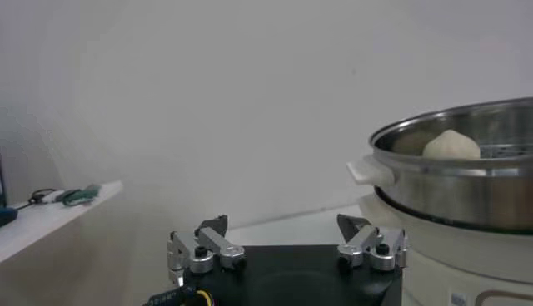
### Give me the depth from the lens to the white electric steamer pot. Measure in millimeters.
255

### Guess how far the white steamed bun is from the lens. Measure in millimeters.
398

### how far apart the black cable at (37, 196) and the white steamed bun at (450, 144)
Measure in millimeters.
764

